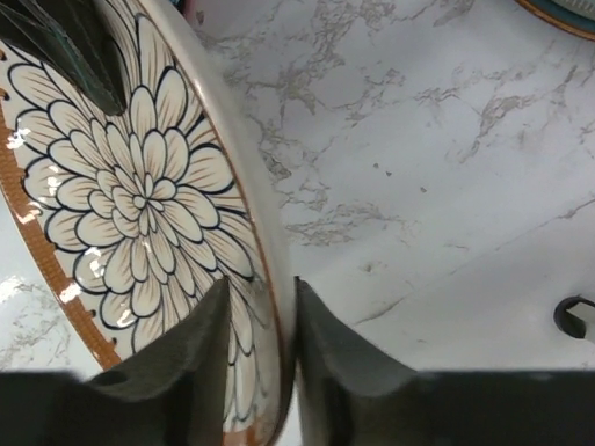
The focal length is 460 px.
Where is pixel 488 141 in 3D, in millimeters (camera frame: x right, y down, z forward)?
(113, -48, 275)

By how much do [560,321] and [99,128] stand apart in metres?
0.271

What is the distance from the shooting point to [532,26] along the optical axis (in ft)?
0.884

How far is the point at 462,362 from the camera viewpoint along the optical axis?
0.284 metres

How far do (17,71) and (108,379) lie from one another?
18.3cm

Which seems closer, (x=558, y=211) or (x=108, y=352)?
(x=108, y=352)

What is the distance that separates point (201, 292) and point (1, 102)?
0.440 feet

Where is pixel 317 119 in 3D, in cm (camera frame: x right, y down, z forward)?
(1.2, -6.4, 28.5)

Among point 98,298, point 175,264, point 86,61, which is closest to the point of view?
point 86,61

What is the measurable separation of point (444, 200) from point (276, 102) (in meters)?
0.120

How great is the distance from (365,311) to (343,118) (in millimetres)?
121

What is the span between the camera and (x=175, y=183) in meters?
0.173

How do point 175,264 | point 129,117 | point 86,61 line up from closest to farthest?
point 86,61 < point 129,117 < point 175,264

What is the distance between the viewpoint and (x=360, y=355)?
87 mm

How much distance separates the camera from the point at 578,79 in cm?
26.9

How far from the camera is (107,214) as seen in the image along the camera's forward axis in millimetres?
218

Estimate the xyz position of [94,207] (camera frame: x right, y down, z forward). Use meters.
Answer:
(-0.102, -0.008, 0.221)

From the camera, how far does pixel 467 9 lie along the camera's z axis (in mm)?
273

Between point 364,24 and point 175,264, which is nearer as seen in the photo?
point 175,264

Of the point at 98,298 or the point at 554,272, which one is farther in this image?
the point at 554,272

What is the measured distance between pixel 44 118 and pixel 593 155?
0.296 metres

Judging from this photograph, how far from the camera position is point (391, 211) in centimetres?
28.3

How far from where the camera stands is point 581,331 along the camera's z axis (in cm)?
26.9
